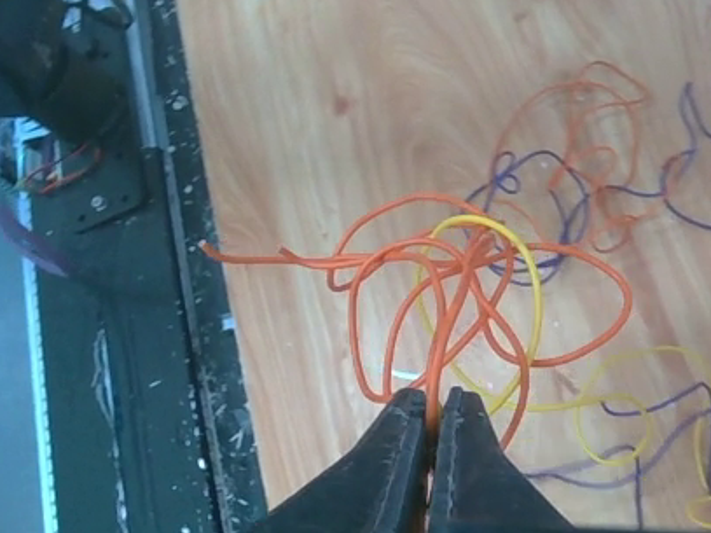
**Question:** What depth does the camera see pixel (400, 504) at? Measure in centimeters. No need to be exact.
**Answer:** 9 centimeters or so.

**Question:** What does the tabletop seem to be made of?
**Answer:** Wood or wood laminate

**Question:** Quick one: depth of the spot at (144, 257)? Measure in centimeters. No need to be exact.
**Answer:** Roughly 58 centimeters.

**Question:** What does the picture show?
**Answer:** A gripper holds a tangle of orange cord over a light surface, with yellow and purple strands lying nearby and dark equipment at the left.

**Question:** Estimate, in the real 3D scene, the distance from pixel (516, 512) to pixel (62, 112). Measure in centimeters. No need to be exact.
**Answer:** Close to 58 centimeters.

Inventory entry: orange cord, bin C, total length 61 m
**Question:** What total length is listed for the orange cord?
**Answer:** The listed total length is 61 m.

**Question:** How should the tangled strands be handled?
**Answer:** Lift them slowly and loosen the loops gently so they don't pull tighter.

